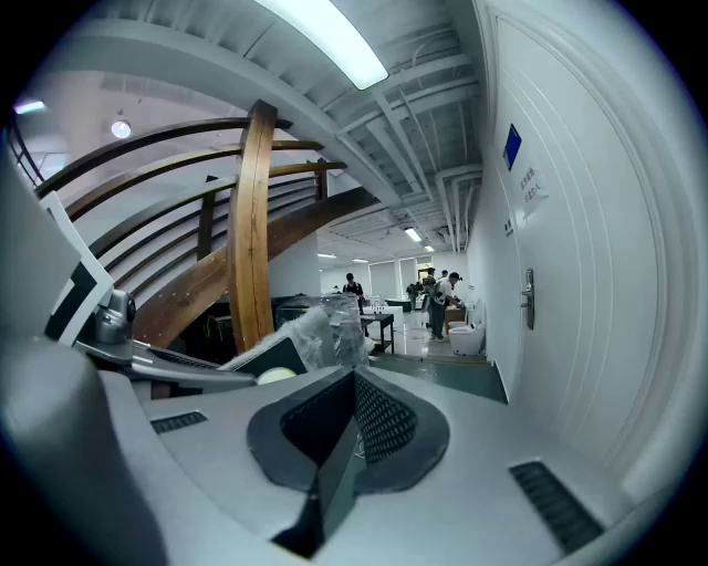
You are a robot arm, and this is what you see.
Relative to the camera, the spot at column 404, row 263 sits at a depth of 182.3 in.
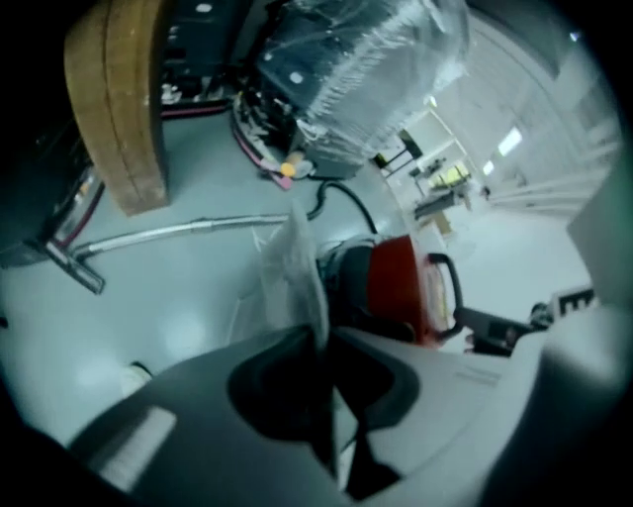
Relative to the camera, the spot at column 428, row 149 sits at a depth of 150.1 in.
